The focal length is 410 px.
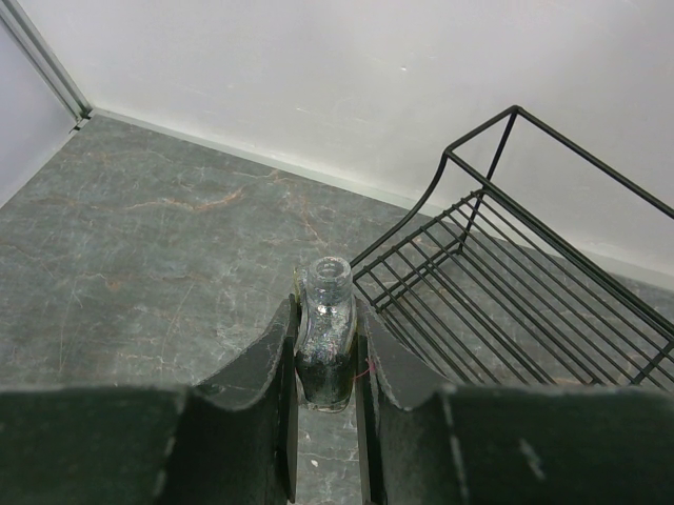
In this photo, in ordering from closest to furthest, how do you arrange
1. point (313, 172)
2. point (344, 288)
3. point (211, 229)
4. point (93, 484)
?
point (93, 484)
point (344, 288)
point (211, 229)
point (313, 172)

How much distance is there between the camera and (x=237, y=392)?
7.5 cm

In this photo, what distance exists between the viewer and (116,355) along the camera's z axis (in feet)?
1.66

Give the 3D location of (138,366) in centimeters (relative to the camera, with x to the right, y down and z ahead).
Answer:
(-23.9, 13.8, 49.7)

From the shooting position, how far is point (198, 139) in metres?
0.69

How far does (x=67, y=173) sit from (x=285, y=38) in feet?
1.44

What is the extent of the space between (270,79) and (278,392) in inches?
20.95

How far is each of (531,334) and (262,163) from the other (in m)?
0.45

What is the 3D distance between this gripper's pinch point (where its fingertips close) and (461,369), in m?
0.37

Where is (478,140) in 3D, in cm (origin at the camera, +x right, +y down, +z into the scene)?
(17.2, -13.5, 49.0)

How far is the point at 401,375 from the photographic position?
0.09 m

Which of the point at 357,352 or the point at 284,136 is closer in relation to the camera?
the point at 357,352

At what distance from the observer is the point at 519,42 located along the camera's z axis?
38.3 centimetres

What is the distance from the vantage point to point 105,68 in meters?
0.66

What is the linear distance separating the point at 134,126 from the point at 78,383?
0.44m

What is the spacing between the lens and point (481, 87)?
1.427 ft

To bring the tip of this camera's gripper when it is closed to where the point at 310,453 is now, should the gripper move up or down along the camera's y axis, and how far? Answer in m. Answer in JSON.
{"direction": "down", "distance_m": 0.194}

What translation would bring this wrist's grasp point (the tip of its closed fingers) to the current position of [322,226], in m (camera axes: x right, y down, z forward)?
(-0.016, -0.059, 0.437)

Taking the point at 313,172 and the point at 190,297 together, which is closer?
the point at 190,297

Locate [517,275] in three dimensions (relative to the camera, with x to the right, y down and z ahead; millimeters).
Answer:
(237, 28, 531)

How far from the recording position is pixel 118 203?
0.63m

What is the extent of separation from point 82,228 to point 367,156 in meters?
0.43

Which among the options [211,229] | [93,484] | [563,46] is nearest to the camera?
[93,484]

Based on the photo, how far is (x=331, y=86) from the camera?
1.683ft

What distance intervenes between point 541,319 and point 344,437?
275 mm

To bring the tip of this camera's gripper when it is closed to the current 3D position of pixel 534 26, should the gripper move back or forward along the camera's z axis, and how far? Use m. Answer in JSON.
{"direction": "forward", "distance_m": 0.218}

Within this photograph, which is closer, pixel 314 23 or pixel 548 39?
pixel 548 39
